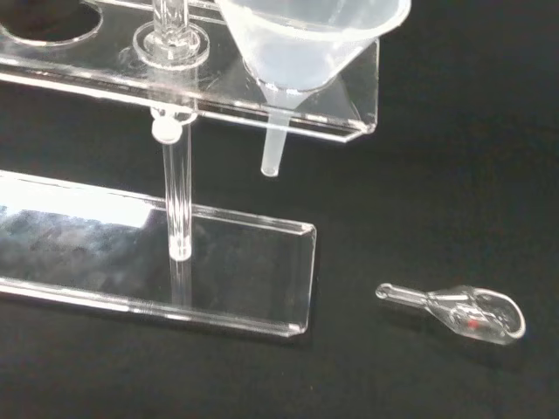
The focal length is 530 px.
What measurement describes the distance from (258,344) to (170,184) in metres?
0.125

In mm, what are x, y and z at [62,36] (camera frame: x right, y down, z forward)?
(-99, -79, 244)

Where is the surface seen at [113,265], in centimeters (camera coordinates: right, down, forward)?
(-12.0, 4.0, 38.4)

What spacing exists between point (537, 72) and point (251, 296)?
45.4 centimetres

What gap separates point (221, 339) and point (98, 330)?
8.1 centimetres

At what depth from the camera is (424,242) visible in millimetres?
438

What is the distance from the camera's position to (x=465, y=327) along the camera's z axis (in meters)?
0.386

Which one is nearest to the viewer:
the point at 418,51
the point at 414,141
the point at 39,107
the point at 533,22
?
the point at 39,107

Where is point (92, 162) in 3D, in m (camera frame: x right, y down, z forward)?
(-0.156, -0.039, 0.442)

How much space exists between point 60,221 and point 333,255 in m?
0.208

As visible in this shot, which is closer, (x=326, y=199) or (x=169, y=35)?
(x=169, y=35)

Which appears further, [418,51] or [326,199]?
[418,51]

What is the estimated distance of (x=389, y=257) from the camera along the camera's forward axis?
1.391 feet

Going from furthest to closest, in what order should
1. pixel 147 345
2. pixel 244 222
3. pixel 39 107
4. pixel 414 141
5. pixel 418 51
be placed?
pixel 418 51
pixel 414 141
pixel 39 107
pixel 244 222
pixel 147 345

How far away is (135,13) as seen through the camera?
0.262m

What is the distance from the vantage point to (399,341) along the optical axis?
1.245 feet

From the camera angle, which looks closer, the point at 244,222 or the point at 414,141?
the point at 244,222

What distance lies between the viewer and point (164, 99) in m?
0.233

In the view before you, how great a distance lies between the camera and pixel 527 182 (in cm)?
50.1

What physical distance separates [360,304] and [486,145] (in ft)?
0.774

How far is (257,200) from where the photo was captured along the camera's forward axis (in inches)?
17.41

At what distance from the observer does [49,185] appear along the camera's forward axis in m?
0.421

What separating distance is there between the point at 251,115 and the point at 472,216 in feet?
0.970
